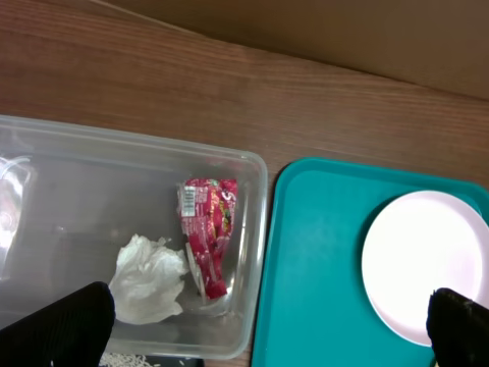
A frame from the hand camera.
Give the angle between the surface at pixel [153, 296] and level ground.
~37°.

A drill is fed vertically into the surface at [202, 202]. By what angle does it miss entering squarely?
~21°.

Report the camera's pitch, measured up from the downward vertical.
~10°.

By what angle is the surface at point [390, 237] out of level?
~3°.

